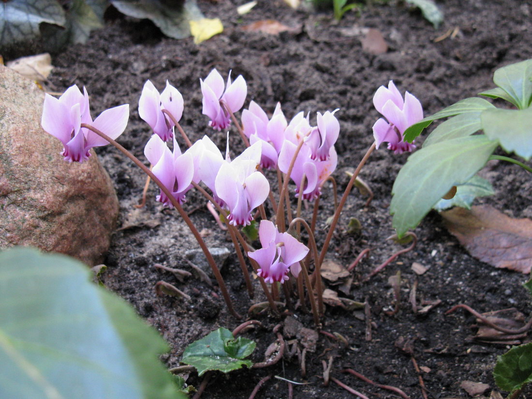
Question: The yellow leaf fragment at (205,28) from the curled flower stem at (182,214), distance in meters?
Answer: 0.265

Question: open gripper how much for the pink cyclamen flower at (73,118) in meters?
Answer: 0.029

